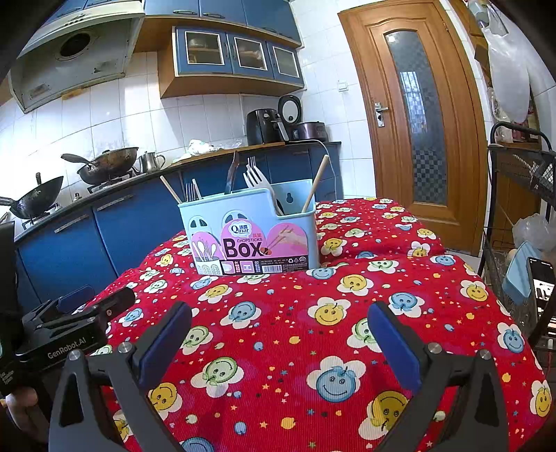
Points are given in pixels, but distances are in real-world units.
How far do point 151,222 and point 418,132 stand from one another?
1.585m

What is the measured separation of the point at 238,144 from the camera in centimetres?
119.7

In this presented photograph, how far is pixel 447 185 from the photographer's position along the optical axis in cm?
105.4

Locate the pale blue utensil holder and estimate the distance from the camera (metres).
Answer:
[248,229], 0.266 metres

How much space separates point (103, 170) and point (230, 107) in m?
1.075

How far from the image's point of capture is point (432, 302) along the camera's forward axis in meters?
0.158

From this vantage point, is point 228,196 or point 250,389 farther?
point 228,196

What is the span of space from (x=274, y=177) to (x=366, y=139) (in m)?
0.817

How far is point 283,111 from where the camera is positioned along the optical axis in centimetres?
146.5

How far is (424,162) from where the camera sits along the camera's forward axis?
1.114 metres

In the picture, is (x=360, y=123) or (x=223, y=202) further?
(x=360, y=123)

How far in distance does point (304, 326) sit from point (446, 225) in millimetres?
1494

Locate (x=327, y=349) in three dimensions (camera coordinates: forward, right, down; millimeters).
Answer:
(146, 37, 83)

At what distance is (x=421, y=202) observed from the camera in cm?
123.8

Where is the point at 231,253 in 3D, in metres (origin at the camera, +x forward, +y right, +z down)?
(0.281, -0.063, 0.016)

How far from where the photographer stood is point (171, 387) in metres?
0.125

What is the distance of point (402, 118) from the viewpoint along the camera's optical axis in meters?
1.073

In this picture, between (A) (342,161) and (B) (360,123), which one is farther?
(A) (342,161)
